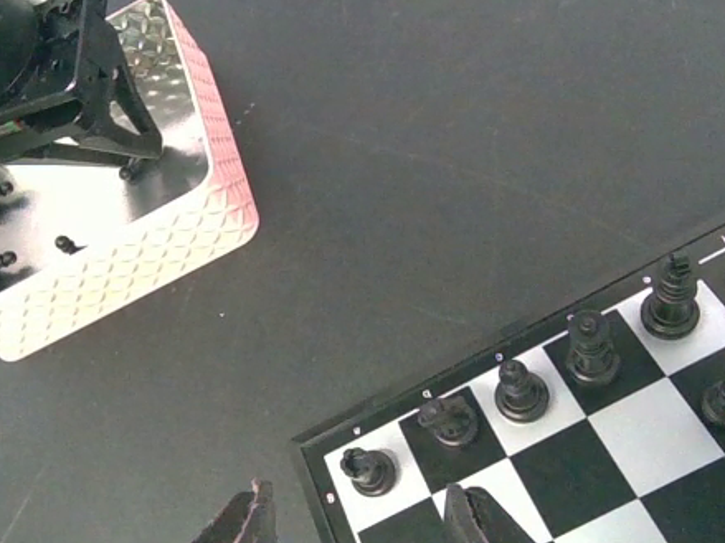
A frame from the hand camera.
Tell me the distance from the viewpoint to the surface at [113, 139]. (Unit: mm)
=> 337mm
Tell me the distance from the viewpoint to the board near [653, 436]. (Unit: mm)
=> 222mm
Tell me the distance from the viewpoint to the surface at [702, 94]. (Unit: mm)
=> 299mm
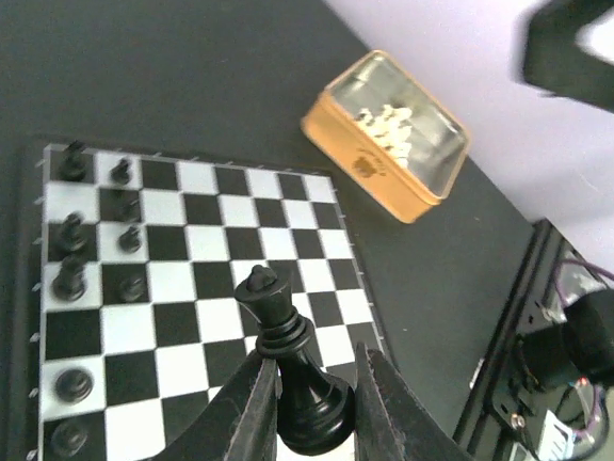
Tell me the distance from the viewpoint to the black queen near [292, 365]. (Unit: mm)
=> 80mm
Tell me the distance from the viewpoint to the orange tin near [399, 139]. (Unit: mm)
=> 559mm
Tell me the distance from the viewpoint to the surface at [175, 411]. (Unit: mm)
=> 265mm
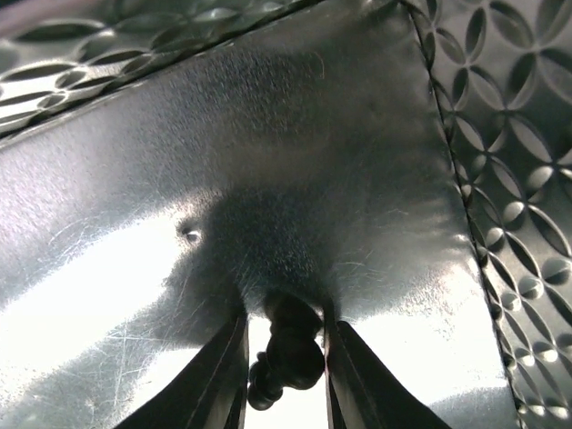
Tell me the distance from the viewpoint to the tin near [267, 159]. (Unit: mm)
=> 85mm
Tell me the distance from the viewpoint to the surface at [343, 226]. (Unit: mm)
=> 91mm
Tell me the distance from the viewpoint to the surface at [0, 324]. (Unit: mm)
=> 92mm
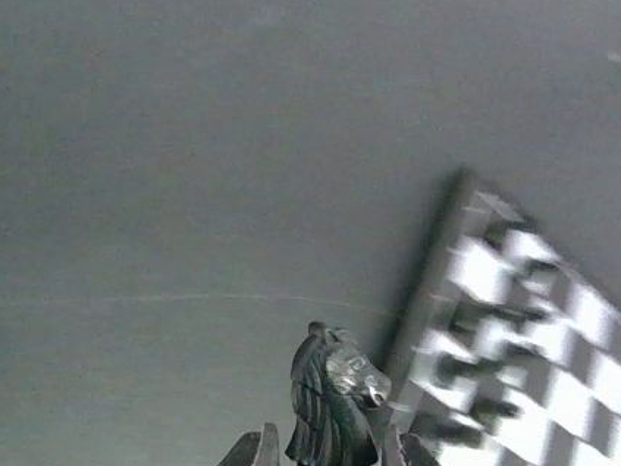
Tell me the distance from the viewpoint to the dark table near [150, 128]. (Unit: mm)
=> 264mm
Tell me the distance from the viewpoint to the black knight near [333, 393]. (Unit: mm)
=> 88mm
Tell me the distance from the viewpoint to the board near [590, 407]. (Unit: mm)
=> 345mm
